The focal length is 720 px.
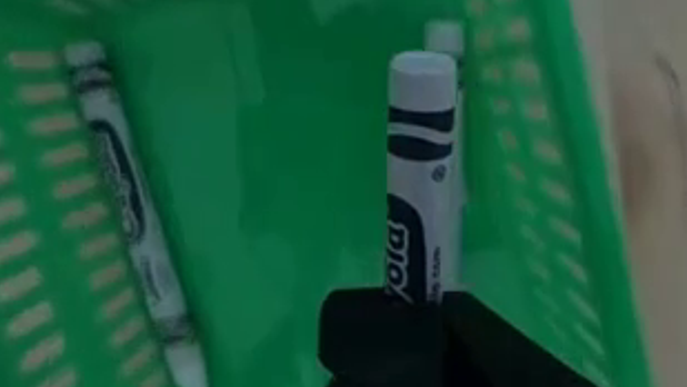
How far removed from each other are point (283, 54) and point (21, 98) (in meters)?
0.055

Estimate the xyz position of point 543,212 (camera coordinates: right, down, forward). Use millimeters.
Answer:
(37, 3, 132)

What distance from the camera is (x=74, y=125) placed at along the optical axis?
0.162 m

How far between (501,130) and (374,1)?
4.0 cm

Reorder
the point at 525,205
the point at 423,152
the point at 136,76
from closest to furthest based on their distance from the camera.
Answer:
the point at 423,152 < the point at 525,205 < the point at 136,76

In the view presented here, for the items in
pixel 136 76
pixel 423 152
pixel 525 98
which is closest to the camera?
pixel 423 152

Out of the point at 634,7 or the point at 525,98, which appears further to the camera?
the point at 634,7

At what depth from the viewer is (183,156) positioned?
0.169 metres

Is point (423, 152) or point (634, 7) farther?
point (634, 7)

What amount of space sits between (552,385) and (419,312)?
24 mm

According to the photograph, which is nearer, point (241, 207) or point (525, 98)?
point (525, 98)

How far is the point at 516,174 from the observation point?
14.8 cm

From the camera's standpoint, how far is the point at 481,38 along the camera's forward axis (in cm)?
14.3

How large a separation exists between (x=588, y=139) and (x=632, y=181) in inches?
2.41

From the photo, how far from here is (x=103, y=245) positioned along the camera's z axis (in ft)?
0.535

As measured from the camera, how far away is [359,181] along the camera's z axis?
16.5 centimetres

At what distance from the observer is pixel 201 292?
0.570 feet

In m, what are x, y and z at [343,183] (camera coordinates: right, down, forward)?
(0.000, -0.002, 0.165)

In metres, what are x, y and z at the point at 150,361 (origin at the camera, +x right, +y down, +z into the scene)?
(-0.044, 0.038, 0.169)

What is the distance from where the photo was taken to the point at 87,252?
157 mm

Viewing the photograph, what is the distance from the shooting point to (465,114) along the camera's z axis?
160 mm

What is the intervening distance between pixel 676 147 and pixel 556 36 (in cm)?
7.0

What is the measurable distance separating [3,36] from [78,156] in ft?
0.097
